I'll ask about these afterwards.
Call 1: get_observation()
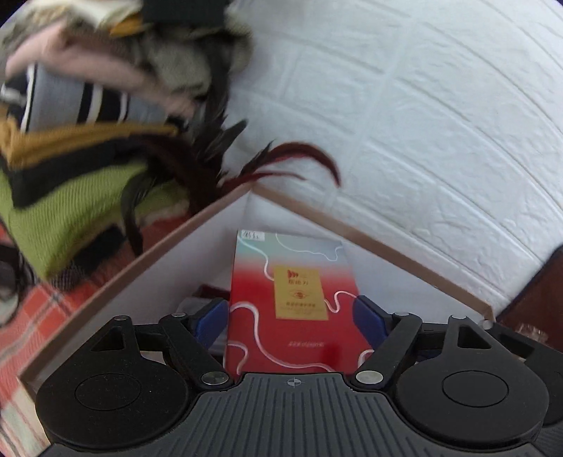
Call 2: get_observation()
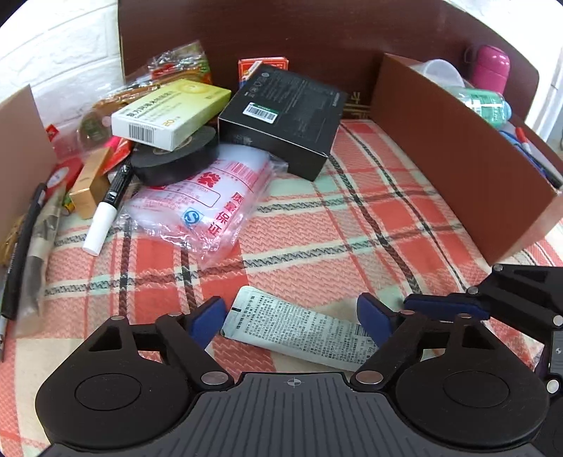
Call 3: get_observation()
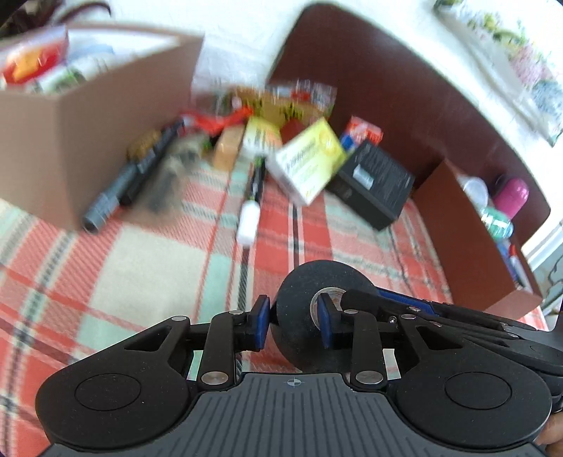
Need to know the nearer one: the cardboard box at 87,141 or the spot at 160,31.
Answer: the cardboard box at 87,141
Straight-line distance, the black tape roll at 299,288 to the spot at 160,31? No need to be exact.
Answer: approximately 37 cm
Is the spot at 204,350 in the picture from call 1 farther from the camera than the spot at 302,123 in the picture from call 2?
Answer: nope
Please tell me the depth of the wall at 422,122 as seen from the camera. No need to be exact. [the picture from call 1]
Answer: approximately 24 cm
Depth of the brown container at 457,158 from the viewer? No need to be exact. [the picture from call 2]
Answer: approximately 22 cm
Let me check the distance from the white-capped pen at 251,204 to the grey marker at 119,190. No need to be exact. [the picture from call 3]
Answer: approximately 13 cm
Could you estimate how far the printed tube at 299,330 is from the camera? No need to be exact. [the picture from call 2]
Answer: approximately 15 cm
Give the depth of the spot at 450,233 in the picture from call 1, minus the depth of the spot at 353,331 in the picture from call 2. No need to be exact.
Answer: 13 cm
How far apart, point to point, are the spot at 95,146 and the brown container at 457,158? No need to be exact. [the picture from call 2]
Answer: approximately 43 cm
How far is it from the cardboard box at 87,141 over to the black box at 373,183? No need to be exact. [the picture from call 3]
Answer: approximately 31 cm
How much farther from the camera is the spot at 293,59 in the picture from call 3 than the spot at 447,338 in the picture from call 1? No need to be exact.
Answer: 26 cm
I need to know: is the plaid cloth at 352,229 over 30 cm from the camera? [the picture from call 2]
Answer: nope
